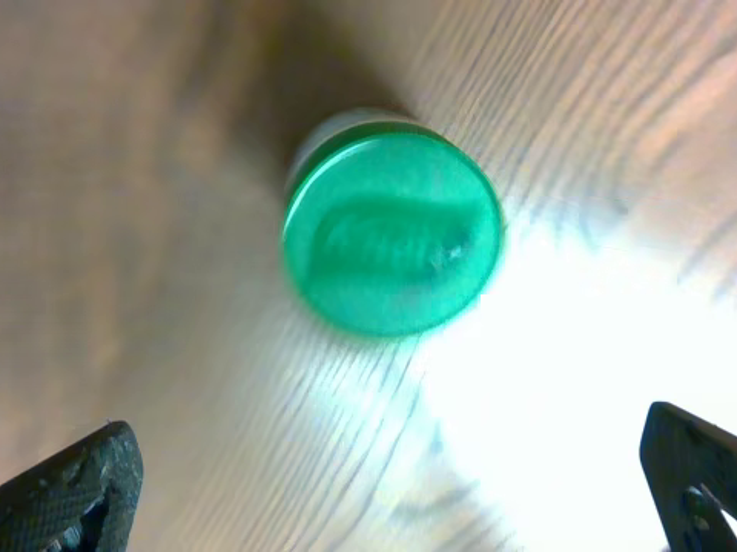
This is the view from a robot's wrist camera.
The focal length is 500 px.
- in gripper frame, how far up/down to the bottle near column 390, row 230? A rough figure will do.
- up by 0.02 m
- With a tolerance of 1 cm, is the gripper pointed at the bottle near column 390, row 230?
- no
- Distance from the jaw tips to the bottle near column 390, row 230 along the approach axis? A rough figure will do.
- 0.07 m
